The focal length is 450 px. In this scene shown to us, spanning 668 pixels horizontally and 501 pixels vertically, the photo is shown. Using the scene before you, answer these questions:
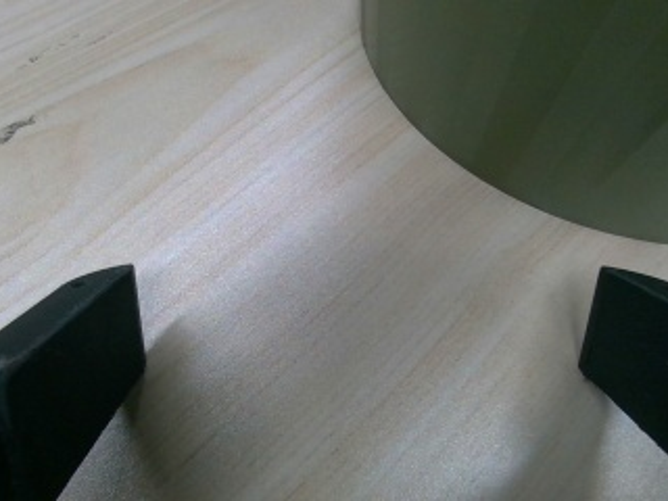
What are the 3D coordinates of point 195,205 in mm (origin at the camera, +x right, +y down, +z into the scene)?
(-35, -11, 113)

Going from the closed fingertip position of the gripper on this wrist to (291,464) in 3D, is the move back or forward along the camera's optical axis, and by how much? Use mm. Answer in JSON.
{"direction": "back", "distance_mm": 26}

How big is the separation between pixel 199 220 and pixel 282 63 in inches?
2.28

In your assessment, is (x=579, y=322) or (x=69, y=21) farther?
(x=69, y=21)

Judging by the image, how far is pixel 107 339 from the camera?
0.070 meters

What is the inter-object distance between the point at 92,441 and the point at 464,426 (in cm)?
6.8

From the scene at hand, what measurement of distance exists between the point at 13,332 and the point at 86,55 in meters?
0.110

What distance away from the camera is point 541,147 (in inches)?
3.86

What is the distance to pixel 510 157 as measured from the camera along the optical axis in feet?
0.349

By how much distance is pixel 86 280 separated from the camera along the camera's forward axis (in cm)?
7.4

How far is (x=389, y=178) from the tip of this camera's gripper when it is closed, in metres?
0.027

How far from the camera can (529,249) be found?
11.0 centimetres

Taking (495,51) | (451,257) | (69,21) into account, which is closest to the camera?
(495,51)

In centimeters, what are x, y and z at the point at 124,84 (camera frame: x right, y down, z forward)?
(-6.2, -4.9, 13.0)

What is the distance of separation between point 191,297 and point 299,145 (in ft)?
0.164

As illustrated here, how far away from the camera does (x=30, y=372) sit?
0.177 feet

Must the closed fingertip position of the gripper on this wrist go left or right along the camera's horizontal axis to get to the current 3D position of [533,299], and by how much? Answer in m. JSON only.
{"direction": "right", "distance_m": 0.038}

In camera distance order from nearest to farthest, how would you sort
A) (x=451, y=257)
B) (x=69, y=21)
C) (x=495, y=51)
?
1. (x=495, y=51)
2. (x=451, y=257)
3. (x=69, y=21)

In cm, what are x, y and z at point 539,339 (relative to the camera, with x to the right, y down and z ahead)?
(4.5, 1.9, 10.0)

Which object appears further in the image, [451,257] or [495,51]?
[451,257]

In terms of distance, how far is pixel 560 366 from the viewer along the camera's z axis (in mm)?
98

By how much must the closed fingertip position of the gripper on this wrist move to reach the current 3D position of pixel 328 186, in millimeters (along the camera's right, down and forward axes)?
(-8, -23, 4)

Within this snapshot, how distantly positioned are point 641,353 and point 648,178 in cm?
3.8

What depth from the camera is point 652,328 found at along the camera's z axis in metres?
0.073

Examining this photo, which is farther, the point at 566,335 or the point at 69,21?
the point at 69,21

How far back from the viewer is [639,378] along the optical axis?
0.076 m

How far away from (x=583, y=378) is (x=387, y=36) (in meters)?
0.094
